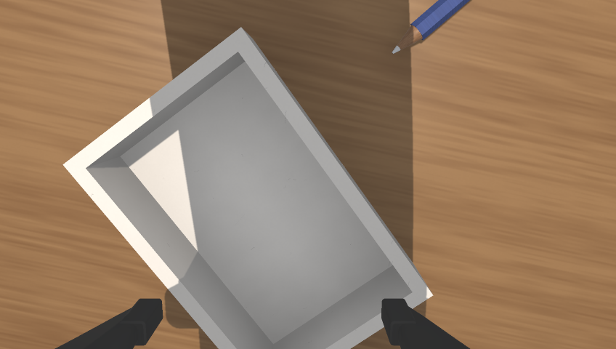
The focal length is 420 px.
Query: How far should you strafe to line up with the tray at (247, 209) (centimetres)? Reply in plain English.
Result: In the left-right direction, the tray at (247, 209) is displaced from the claw by 1.6 centimetres to the left.
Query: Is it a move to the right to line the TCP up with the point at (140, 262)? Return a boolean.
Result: False
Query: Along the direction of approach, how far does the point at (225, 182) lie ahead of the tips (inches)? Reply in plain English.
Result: Depth-wise, along the approach, the point at (225, 182) lies in front of the fingers by 2.6 inches.
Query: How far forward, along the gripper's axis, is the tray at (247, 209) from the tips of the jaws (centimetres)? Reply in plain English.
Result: Counting only the direction the gripper points, the tray at (247, 209) is ahead of the jaw tips by 6.7 centimetres.
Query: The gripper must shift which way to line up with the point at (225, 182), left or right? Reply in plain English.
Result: The point at (225, 182) is positioned to the gripper's left.
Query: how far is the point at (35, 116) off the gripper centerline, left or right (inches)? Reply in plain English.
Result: Centering the tool tip on the point at (35, 116) calls for a sideways translation of 4.3 inches to the left.
